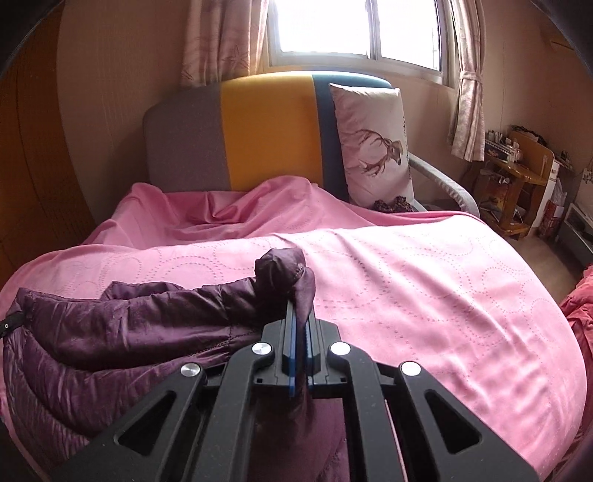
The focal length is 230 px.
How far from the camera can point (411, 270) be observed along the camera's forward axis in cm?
31.8

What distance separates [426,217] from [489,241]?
0.261 metres

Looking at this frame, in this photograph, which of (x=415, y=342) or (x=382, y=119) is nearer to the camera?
(x=415, y=342)

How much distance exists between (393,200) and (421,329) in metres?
0.702

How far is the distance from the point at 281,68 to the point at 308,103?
1.169 ft

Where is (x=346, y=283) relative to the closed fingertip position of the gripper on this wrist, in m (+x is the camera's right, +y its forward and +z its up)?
(0.071, 0.186, -0.012)

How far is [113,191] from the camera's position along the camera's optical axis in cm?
108.6

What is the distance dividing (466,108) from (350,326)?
4.913 ft

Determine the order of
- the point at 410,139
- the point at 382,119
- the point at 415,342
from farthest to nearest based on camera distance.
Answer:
the point at 410,139 → the point at 382,119 → the point at 415,342

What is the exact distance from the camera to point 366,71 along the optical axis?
95.6 cm

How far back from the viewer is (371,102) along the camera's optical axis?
2.334 feet

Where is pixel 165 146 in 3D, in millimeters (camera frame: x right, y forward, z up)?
(-550, 795, 433)

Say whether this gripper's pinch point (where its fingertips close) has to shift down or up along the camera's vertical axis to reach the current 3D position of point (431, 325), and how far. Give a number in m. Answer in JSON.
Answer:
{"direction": "down", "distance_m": 0.062}

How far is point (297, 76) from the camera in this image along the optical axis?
0.758 metres

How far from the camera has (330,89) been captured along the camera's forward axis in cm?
73.5

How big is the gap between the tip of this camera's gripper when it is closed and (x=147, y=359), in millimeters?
154

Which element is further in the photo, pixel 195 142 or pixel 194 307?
pixel 195 142

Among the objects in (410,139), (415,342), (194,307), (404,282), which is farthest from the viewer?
(410,139)

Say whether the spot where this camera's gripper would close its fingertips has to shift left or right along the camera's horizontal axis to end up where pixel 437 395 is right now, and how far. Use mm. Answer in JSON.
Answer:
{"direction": "right", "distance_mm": 43}

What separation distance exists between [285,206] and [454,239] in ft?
1.824

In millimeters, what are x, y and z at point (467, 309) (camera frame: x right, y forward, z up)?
(241, 249, -85)

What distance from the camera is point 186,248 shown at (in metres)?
0.395

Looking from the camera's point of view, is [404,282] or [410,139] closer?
[404,282]

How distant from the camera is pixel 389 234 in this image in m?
0.391

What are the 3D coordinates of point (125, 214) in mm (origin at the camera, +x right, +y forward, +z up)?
(-616, 658, 125)

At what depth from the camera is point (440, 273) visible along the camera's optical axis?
1.004 feet

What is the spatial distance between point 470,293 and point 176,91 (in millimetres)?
1347
